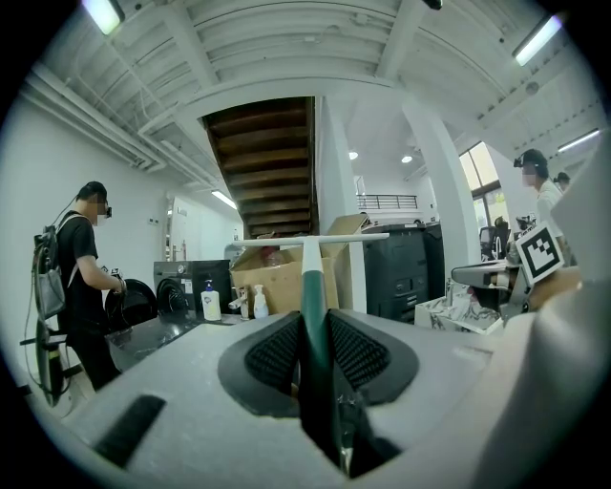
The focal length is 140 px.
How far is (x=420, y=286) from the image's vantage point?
3.209 feet

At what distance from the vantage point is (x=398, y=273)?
3.211 ft

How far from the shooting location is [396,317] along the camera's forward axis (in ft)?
3.087

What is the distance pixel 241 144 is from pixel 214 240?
261.4 cm

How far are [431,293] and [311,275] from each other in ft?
5.030

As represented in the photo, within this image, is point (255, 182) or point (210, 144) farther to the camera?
point (255, 182)

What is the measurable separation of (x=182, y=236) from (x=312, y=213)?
2483 mm

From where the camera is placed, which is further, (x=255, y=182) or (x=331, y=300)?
(x=255, y=182)

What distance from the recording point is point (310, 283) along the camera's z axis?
0.389ft

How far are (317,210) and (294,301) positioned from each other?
2139 millimetres

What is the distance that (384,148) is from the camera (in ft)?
15.035

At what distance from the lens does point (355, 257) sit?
0.919m

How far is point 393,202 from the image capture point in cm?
560.1

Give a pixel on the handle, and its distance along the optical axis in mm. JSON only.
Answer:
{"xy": [313, 287], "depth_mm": 116}

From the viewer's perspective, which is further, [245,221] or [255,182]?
[245,221]

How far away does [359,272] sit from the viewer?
91.1 cm

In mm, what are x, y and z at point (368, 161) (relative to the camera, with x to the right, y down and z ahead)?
(2491, -3385, 5345)

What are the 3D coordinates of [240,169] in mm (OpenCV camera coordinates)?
(-946, -1011, 1764)
